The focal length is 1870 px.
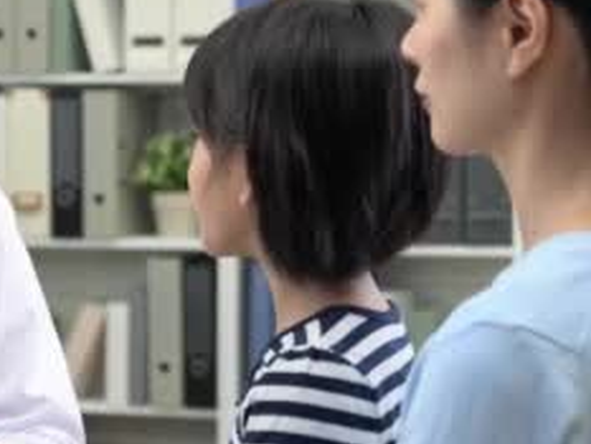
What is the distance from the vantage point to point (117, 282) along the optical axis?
189 inches

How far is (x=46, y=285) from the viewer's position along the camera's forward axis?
484 cm

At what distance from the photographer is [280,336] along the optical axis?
1.43 m

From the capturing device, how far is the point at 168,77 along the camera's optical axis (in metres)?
4.39

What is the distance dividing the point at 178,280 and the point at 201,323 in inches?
4.5

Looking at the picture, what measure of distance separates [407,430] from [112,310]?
11.3 ft

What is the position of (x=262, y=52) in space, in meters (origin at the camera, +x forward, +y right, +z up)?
(1.47, -0.03, 0.13)

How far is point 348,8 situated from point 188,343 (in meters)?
2.97

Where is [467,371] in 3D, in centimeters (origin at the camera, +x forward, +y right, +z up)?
(101, 9, -8)

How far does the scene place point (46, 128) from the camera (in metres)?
4.44

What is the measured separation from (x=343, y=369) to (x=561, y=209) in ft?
0.94

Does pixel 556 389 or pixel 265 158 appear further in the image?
pixel 265 158

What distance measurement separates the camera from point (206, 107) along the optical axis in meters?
1.53

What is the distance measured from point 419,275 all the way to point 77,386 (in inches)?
35.0

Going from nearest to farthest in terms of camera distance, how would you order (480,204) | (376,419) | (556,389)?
(556,389)
(376,419)
(480,204)

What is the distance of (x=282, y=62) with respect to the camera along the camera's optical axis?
4.80ft

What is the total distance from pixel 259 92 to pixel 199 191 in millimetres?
106

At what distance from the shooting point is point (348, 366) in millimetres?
1346

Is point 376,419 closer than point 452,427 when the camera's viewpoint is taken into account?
No

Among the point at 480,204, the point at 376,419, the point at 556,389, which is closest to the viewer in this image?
the point at 556,389

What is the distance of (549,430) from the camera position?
1012 millimetres

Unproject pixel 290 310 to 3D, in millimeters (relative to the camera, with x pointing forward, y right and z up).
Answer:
(1482, -4, -70)

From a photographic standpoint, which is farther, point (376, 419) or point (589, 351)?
point (376, 419)
